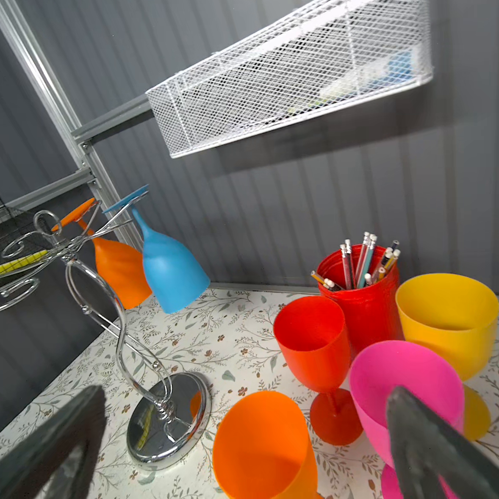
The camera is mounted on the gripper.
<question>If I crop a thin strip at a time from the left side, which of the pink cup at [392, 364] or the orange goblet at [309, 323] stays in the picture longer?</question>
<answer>The pink cup</answer>
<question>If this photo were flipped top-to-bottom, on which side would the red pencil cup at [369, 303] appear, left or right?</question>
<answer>Right</answer>
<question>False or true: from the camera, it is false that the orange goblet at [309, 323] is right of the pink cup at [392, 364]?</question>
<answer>True</answer>
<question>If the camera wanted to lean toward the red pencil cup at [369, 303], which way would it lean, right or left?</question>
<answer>Right</answer>
